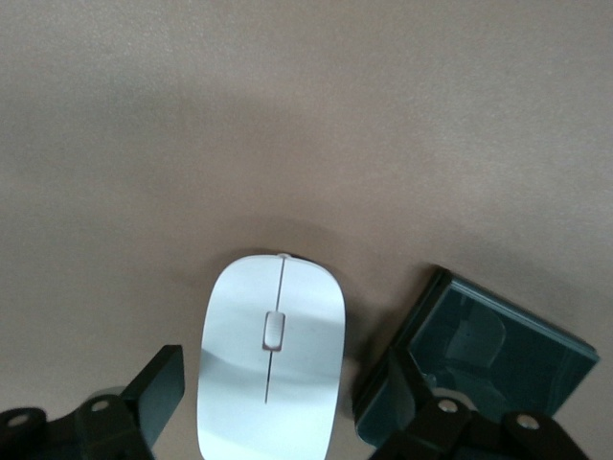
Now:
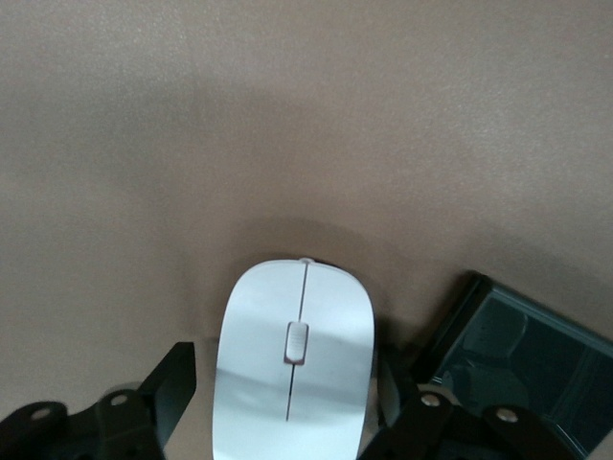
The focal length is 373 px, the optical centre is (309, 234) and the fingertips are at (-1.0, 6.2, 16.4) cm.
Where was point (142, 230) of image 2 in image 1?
[131, 228]
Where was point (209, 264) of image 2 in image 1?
[194, 259]
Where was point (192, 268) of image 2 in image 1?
[179, 263]
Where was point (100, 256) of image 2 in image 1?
[92, 252]
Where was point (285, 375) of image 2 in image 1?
[264, 361]
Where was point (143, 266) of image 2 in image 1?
[132, 262]
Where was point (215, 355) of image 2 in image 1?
[199, 342]
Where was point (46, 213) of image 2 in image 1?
[41, 212]
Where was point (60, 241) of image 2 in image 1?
[54, 239]
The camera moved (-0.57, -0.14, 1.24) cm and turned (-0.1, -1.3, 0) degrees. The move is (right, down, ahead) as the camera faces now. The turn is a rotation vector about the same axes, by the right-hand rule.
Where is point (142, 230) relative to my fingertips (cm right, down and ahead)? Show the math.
Same point in image 1: (131, 228)
Lens distortion: small
With the camera's turn undone = (131, 228) rotated by (0.1, 1.3, 0) degrees = (141, 227)
Disparity in y = 227 - 230 = -3 px, too small to triangulate
Depth by eye ~ 14.4 cm
Right of the camera = (x - centre x) * depth / focal length = (142 - 309) * 14.4 / 373 = -6.4 cm
Down from the camera = (y - centre y) * depth / focal length = (230 - 234) * 14.4 / 373 = -0.2 cm
From the fingertips = (right, down, depth) - fingertips = (-6.4, -0.2, 14.4) - (-1.0, 6.2, 16.4) = (-5.4, -6.4, -2.0) cm
Would closing now pinch that exact spot? no
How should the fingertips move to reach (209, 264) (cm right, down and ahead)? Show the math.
Same point in image 1: (194, 259)
Lens distortion: small
With the camera's turn undone = (194, 259) rotated by (0.1, 1.3, 0) degrees = (203, 258)
Disparity in x = 203 - 209 = -6 px, too small to triangulate
Depth by eye ~ 14.6 cm
Right of the camera = (x - centre x) * depth / focal length = (209 - 309) * 14.6 / 373 = -3.9 cm
Down from the camera = (y - centre y) * depth / focal length = (264 - 234) * 14.6 / 373 = 1.2 cm
From the fingertips = (right, down, depth) - fingertips = (-3.9, 1.2, 14.6) - (-1.0, 6.2, 16.4) = (-2.9, -5.0, -1.8) cm
Would closing now pinch that exact spot? no
